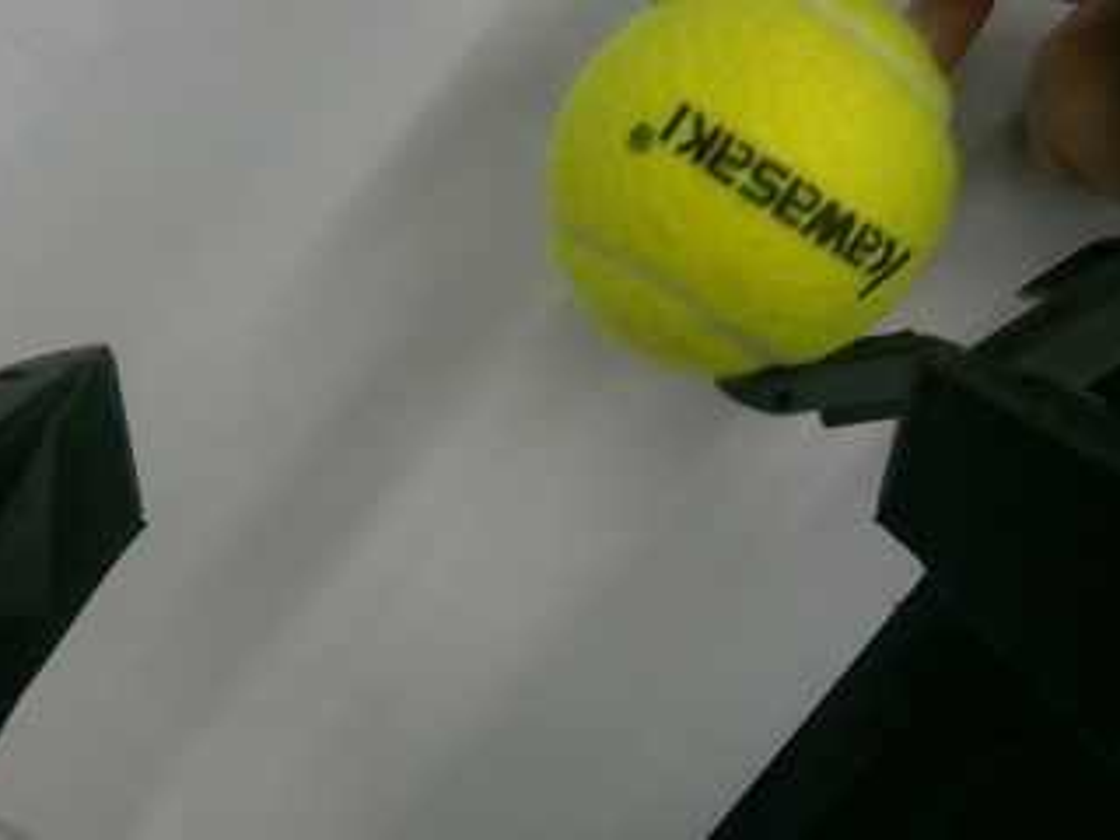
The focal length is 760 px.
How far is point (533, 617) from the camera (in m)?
0.219
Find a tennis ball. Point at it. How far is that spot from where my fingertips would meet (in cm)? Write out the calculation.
Where the fingertips would meet: at (509, 387), depth ~ 10.8 cm
Tennis ball: at (750, 152), depth ~ 10.8 cm
Forward = object depth - fingertip depth = 10.8 - 10.8 = 0.0 cm
Right of the fingertips ~ 3.4 cm
Down from the fingertips ~ -3.4 cm
Straight-line distance = sqrt(forward**2 + right**2 + down**2) = sqrt(0.0**2 + 3.4**2 + (-3.4)**2) = 4.8 cm
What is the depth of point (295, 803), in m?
0.220
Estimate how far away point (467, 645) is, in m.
0.218
